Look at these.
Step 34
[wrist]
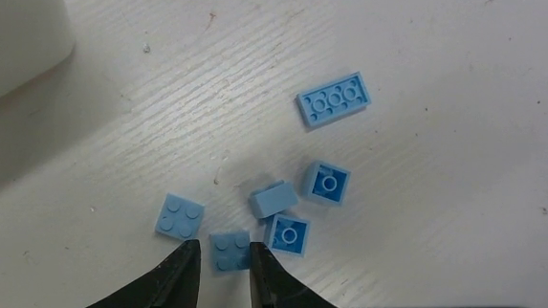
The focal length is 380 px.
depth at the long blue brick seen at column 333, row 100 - 17.0 cm.
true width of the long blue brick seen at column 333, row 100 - 1.7 cm.
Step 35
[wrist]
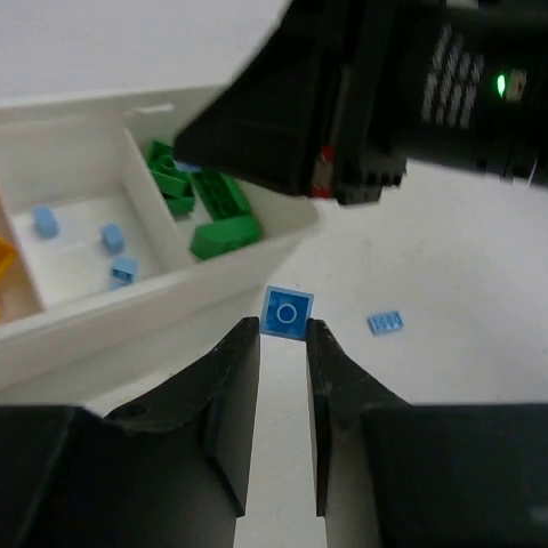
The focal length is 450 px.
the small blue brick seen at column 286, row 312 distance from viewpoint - 15.4 cm.
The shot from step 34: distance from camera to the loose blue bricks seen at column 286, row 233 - 16.0 cm.
